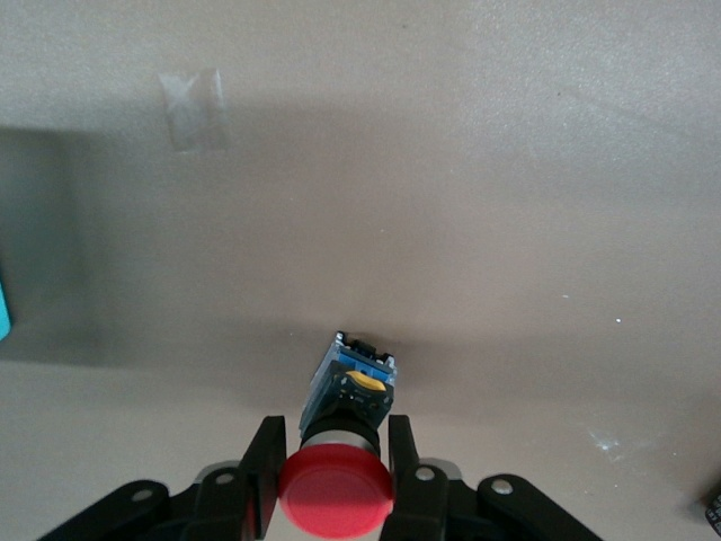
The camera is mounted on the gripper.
In terms of distance from the camera, does the spot at <527, 494> exceed the red button at <337, 484>? No
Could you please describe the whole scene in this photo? A black gripper reaches in from the bottom edge, with a red push button that has a blue and yellow switch body between its fingers. Behind it is a mostly bare, greyish-beige surface with a piece of clear tape near the top left. Part of a turquoise object shows at the left edge, and part of a dark object shows at the lower right edge.
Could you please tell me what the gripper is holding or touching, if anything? A red push button
Camera distance of the spot at <107, 89>, in cm? 16.8
Give the range difference of the spot at <73, 512> relative to the spot at <257, 391>. In cm, please. 3.4
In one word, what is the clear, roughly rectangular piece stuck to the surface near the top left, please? Tape
